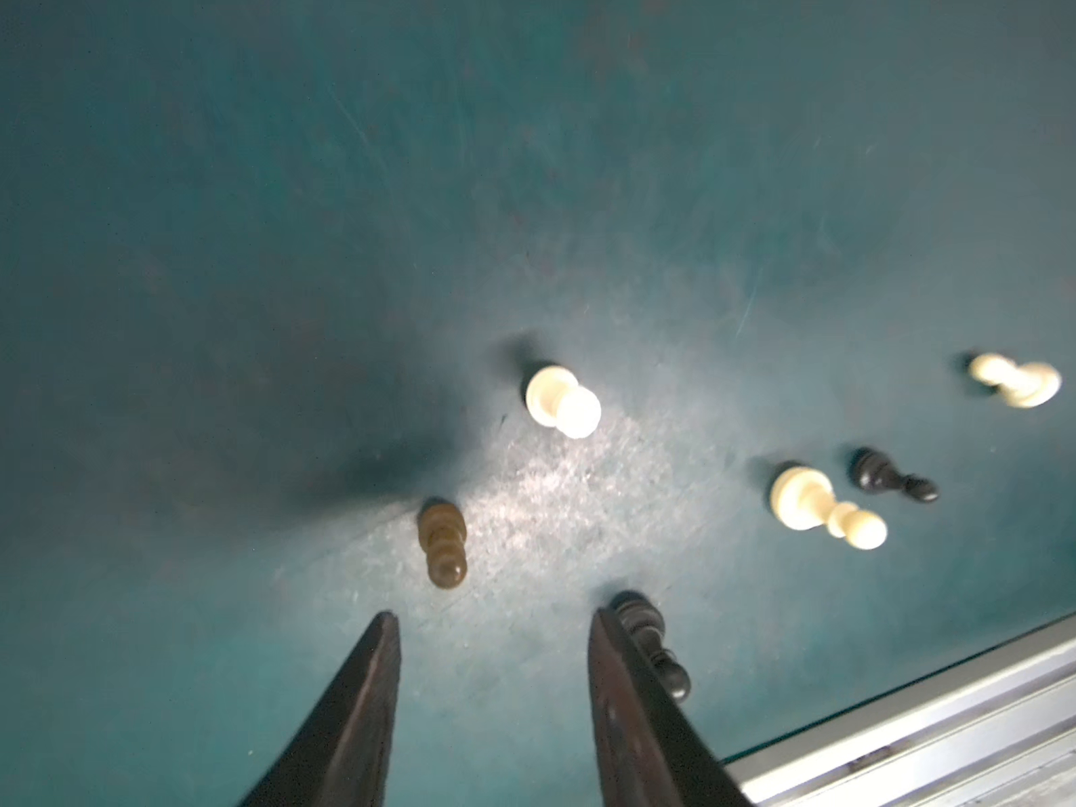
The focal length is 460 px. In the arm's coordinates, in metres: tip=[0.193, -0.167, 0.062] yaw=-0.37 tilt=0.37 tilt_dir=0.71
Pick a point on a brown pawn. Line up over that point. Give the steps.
Brown pawn: pixel (440, 523)
Where the gripper would land: (472, 570)
Offset right in the picture ≈ -0.008 m
Offset up in the picture ≈ 0.008 m
Picture right, in the arm's axes = (cos(yaw), sin(yaw)) = (cos(-0.37), sin(-0.37)) = (0.932, -0.362)
Picture up, in the arm's axes = (-sin(yaw), cos(yaw)) = (0.362, 0.932)
Move = offset right × picture right + offset up × picture up = -0.008 × (0.932, -0.362) + 0.008 × (0.362, 0.932) = (-0.005, 0.010) m
Target = tip + move = (0.193, -0.167) + (-0.005, 0.010) = (0.188, -0.157) m
Length of the move = √((-0.005)² + 0.010²) = 0.011 m
Lined up already (within 0.02 m)? 0.011 < 0.02, so yes
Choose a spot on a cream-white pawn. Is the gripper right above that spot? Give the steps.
Cream-white pawn: pixel (1028, 385)
Where the gripper would land: (472, 570)
Offset right in the picture ≈ 0.213 m
Offset up in the picture ≈ 0.040 m
Picture right, in the arm's axes = (cos(yaw), sin(yaw)) = (cos(-0.37), sin(-0.37)) = (0.932, -0.362)
Picture up, in the arm's axes = (-sin(yaw), cos(yaw)) = (0.362, 0.932)
Move = offset right × picture right + offset up × picture up = 0.213 × (0.932, -0.362) + 0.040 × (0.362, 0.932) = (0.213, -0.040) m
Target = tip + move = (0.193, -0.167) + (0.213, -0.040) = (0.406, -0.207) m
Length of the move = √(0.213² + (-0.040)²) = 0.217 m
Lined up (within 0.02 m)? 0.217 ≥ 0.02, so no
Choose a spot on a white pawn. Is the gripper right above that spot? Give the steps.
White pawn: pixel (802, 494)
Where the gripper would land: (472, 570)
Offset right in the picture ≈ 0.118 m
Offset up in the picture ≈ 0.006 m
Picture right, in the arm's axes = (cos(yaw), sin(yaw)) = (cos(-0.37), sin(-0.37)) = (0.932, -0.362)
Picture up, in the arm's axes = (-sin(yaw), cos(yaw)) = (0.362, 0.932)
Move = offset right × picture right + offset up × picture up = 0.118 × (0.932, -0.362) + 0.006 × (0.362, 0.932) = (0.112, -0.037) m
Target = tip + move = (0.193, -0.167) + (0.112, -0.037) = (0.305, -0.204) m
Length of the move = √(0.112² + (-0.037)²) = 0.118 m
Lined up (within 0.02 m)? 0.118 ≥ 0.02, so no
